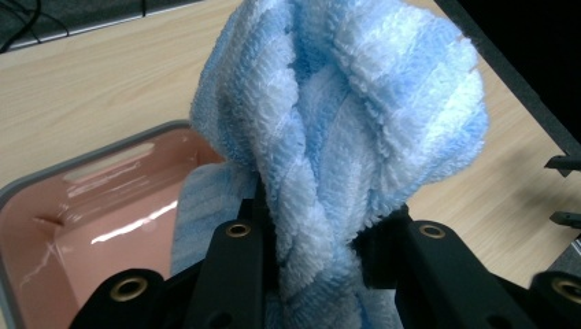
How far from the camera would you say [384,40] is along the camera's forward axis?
7.1 centimetres

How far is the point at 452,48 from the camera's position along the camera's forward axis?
72 millimetres

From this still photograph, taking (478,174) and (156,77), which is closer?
(156,77)

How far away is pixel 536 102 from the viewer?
57.41 inches

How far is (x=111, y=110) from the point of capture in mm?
371

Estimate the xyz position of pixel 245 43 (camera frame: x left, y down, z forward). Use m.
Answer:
(0.012, -0.032, 0.078)

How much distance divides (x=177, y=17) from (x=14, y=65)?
0.691 feet

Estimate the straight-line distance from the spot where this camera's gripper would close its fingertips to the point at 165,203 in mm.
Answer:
279

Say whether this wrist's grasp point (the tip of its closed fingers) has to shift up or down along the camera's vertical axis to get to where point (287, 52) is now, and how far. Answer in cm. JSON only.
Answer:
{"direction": "up", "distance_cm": 3.7}

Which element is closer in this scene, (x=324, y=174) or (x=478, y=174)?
(x=324, y=174)

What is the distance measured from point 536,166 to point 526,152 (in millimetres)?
26

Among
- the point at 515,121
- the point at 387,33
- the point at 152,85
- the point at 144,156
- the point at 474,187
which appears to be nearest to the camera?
the point at 387,33

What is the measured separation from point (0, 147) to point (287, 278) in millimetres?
414

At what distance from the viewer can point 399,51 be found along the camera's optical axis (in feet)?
0.232

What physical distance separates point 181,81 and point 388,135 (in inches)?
15.41

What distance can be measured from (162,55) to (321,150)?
1.347ft

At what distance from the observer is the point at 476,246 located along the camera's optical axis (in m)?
0.411

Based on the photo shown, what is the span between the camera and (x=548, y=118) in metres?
1.435

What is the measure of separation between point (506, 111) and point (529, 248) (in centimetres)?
23.1

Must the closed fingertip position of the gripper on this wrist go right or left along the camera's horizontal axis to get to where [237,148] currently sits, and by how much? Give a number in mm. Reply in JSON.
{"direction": "left", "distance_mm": 28}

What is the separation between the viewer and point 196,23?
440 millimetres

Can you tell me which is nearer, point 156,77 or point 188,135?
point 188,135

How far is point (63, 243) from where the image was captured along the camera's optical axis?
0.309 metres

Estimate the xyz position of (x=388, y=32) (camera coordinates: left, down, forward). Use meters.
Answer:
(-0.023, -0.032, 0.071)

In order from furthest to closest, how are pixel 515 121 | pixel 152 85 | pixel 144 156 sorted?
pixel 515 121
pixel 152 85
pixel 144 156

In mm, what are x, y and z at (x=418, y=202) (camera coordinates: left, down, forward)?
(-179, 52, 416)

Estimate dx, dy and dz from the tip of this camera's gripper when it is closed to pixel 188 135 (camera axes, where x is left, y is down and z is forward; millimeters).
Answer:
(115, -38, 193)
